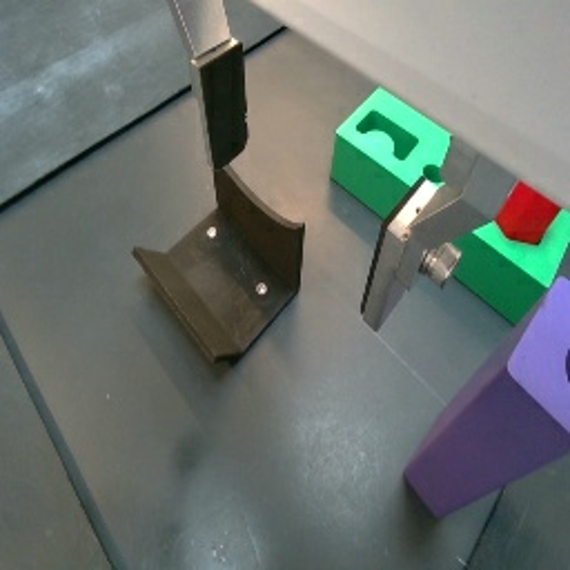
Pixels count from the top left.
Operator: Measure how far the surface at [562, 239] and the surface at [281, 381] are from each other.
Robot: Around 27.5 centimetres.
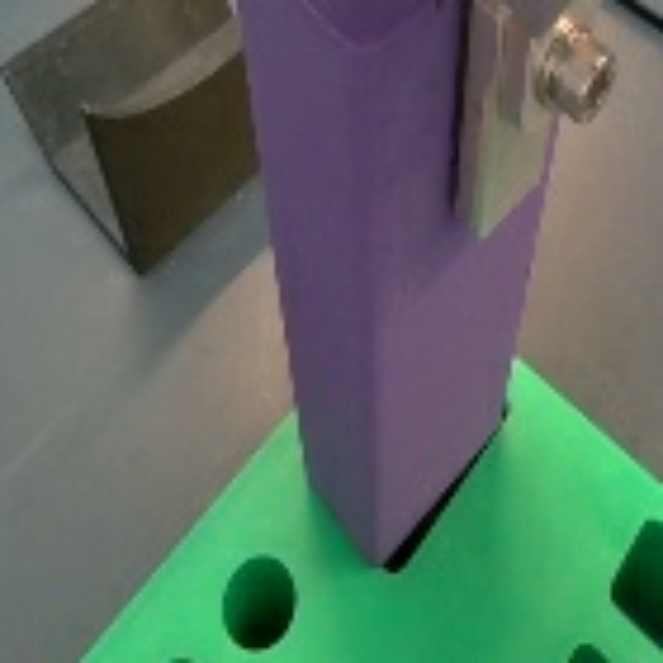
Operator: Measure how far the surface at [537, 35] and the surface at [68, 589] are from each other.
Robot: Around 24.0 centimetres.
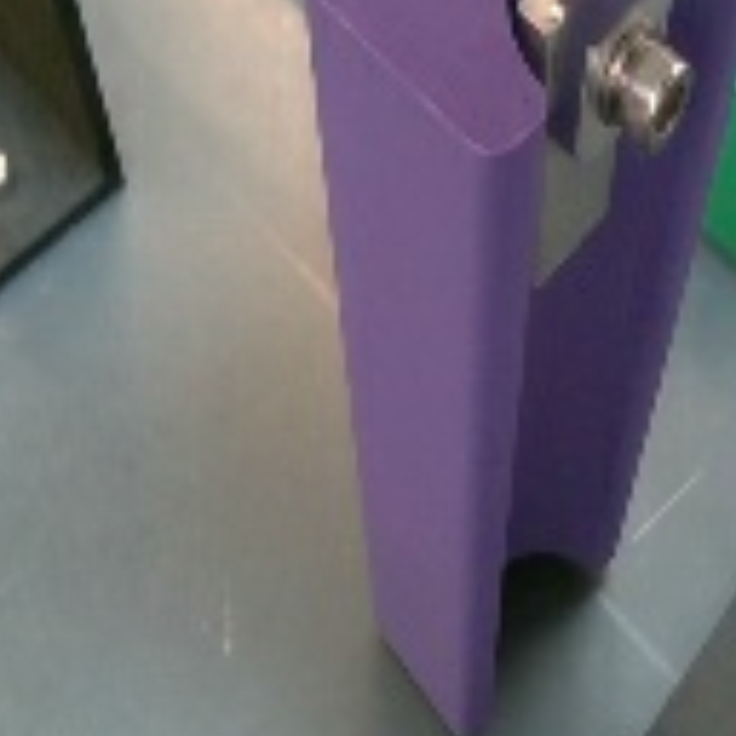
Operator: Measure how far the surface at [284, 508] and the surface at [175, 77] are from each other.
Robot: Around 13.8 centimetres.
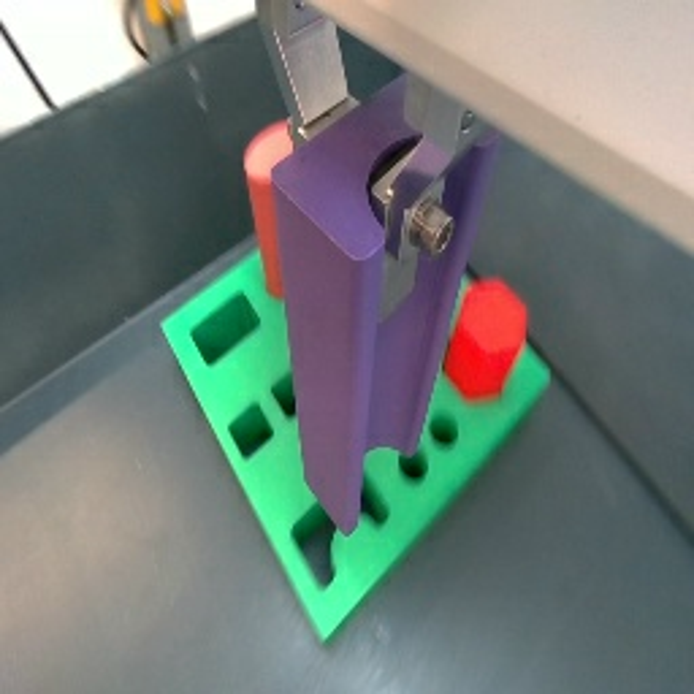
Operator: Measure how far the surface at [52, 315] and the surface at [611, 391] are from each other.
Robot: Around 49.2 centimetres.
